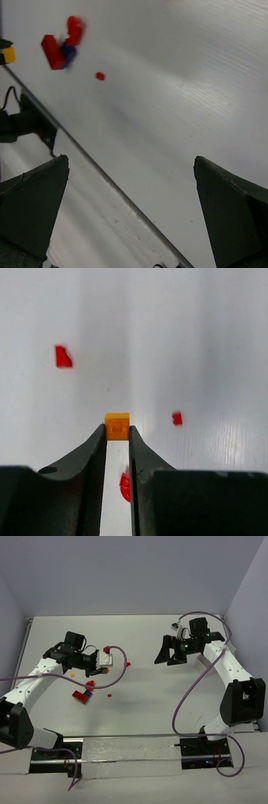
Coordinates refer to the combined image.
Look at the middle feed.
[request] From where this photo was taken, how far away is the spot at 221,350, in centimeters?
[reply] 28.5 cm
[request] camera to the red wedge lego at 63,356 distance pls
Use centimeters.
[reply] 31.4 cm
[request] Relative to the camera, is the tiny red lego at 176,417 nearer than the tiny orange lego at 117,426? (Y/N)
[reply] N
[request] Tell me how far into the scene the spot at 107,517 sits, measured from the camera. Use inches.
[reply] 12.0 in
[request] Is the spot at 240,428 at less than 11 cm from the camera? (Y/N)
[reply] N
